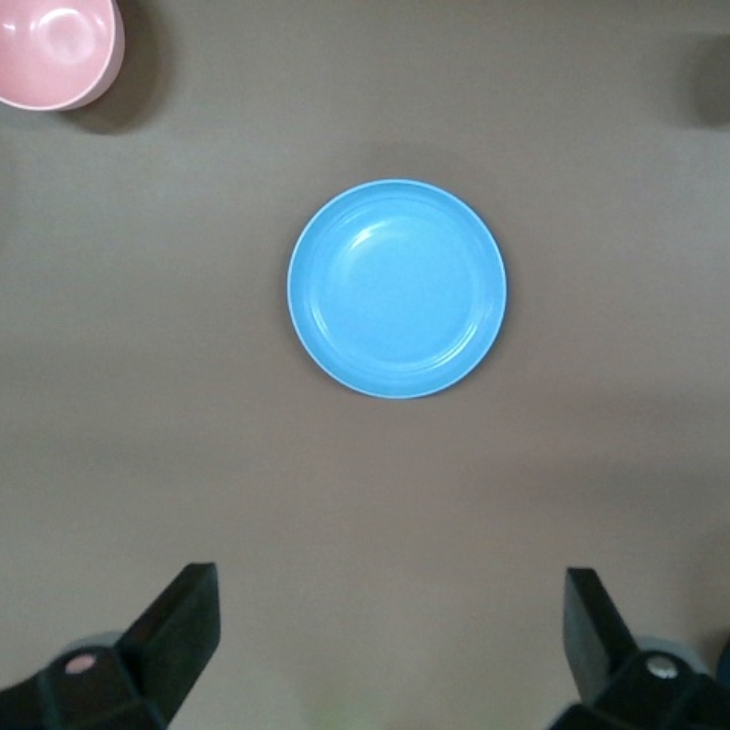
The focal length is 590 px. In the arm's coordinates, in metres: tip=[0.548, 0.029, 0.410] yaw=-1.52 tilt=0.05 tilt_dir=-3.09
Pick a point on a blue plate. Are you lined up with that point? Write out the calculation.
Blue plate: at (396, 288)
Spot straight below the gripper: (420, 358)
Offset right in the image ≈ -0.022 m
Offset up in the image ≈ 0.066 m
Image right, in the arm's axes = (cos(yaw), sin(yaw)) = (cos(-1.52), sin(-1.52)) = (0.051, -0.999)
Image up, in the arm's axes = (-sin(yaw), cos(yaw)) = (0.999, 0.051)
Move = offset right × image right + offset up × image up = -0.022 × (0.051, -0.999) + 0.066 × (0.999, 0.051) = (0.065, 0.025) m
Goal = tip + move = (0.548, 0.029) + (0.065, 0.025) = (0.613, 0.054) m
Distance to move = √(0.065² + 0.025²) = 0.070 m
Lined up (within 0.02 m)? 0.070 ≥ 0.02, so no
